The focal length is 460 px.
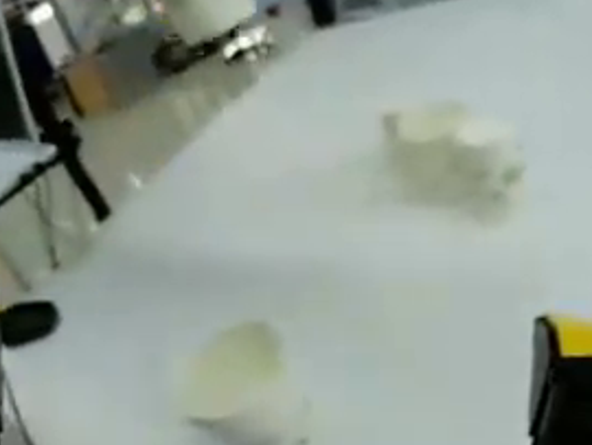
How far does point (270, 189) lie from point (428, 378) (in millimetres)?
363

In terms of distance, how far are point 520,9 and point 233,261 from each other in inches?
29.74

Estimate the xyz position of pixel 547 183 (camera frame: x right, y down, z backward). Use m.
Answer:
(0.240, -0.026, -0.400)

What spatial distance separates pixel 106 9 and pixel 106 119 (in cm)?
131.5

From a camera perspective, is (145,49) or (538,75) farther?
(145,49)

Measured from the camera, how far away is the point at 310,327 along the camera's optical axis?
0.39 m

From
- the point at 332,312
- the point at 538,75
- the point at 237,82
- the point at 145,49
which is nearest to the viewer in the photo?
the point at 332,312

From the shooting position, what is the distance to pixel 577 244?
1.076 ft

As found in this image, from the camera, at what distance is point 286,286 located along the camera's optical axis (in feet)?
1.45

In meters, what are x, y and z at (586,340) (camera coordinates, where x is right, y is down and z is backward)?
(0.067, 0.031, -0.092)

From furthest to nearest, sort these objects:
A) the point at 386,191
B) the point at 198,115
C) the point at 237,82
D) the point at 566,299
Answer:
1. the point at 237,82
2. the point at 198,115
3. the point at 386,191
4. the point at 566,299

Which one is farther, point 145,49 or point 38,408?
point 145,49

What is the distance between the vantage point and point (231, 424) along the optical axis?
0.24 m

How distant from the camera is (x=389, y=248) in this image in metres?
0.43

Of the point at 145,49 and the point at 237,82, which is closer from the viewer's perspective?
the point at 237,82

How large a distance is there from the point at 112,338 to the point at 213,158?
0.39 metres

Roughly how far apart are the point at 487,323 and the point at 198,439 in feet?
0.74

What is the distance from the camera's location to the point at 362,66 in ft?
2.87

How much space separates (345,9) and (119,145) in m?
2.44

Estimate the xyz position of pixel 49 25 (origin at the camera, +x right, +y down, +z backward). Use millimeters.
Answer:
(-2887, -2183, -4509)

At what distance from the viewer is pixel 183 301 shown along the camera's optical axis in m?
0.48

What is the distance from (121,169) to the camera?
3365 millimetres

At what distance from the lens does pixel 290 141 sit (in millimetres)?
705
